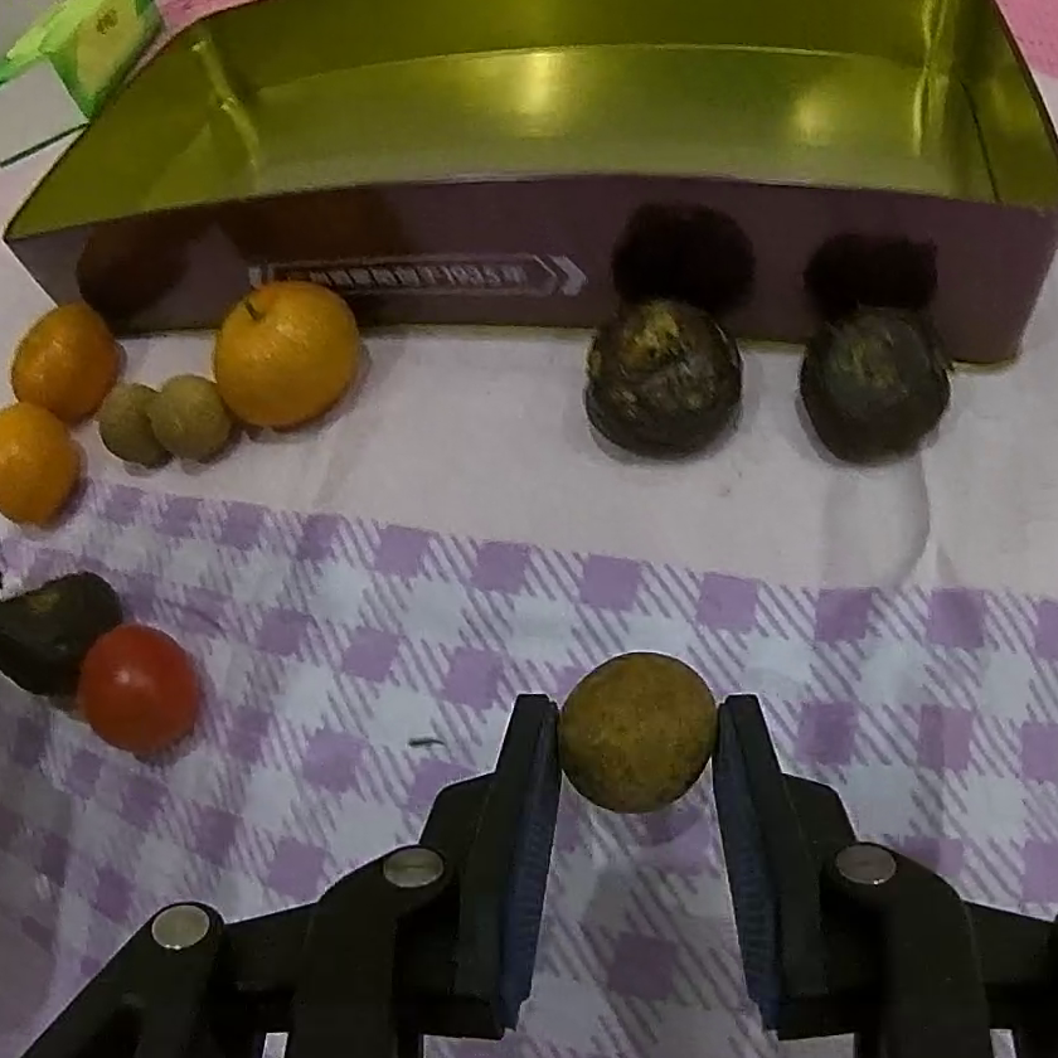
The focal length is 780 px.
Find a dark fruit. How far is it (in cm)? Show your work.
Position in the image: (661, 360)
Edge pixels: (661, 456), (667, 300)
Size in pixels = sqrt((667 - 661)^2 + (456 - 300)^2) = 156 px
True size: about 3.6 cm
Depth = focal length * true size / size in pixels = 780 * 3.6 / 156 = 18.0 cm
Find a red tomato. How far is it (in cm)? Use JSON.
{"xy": [136, 679], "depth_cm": 14.9}
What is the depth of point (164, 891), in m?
0.148
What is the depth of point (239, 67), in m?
0.289
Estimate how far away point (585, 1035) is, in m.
0.129
